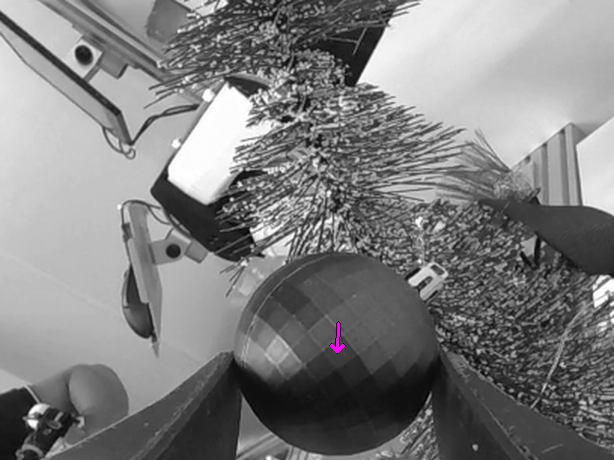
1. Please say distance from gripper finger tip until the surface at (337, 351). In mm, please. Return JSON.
{"answer_mm": 23}
